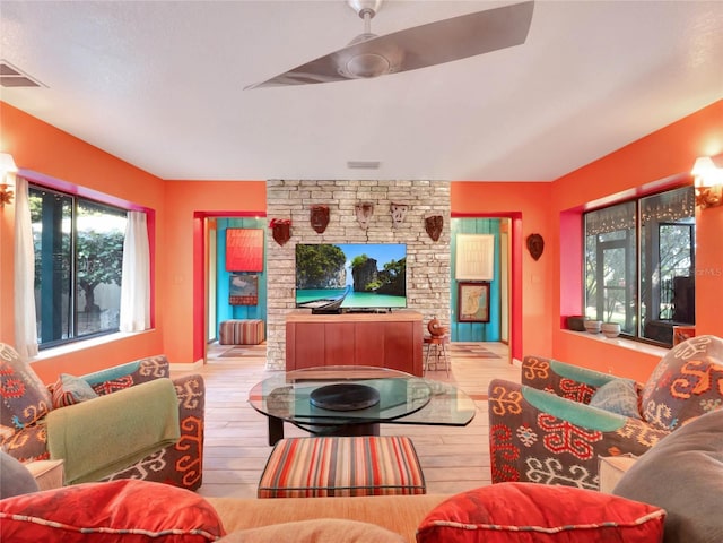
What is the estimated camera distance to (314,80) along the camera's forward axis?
1525mm

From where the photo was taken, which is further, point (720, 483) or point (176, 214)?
point (176, 214)

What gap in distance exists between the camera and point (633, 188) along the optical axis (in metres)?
3.29

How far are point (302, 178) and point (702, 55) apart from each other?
381cm

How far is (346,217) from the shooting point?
464 centimetres

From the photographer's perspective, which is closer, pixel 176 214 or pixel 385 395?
pixel 385 395

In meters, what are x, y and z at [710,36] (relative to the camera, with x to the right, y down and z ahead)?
(1.88, -1.27, 1.82)

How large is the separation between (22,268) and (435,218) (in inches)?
168

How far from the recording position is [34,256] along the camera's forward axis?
3057 millimetres

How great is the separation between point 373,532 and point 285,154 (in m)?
3.60

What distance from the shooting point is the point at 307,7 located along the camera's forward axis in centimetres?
162

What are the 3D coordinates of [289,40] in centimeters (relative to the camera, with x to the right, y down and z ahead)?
(-40, -128, 186)

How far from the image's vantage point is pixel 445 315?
15.3 ft

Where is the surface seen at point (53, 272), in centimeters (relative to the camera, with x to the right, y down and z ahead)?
(-312, 1, 341)

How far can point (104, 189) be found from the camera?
358cm

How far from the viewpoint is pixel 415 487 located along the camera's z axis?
131 cm

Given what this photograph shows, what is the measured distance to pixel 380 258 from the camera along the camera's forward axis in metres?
4.57

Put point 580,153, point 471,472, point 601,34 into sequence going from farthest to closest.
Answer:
point 580,153
point 471,472
point 601,34

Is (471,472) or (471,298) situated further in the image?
(471,298)

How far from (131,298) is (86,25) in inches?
130

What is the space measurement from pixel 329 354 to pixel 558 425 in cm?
284

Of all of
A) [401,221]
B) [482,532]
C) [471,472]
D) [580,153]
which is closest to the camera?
[482,532]

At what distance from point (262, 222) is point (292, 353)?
3280mm
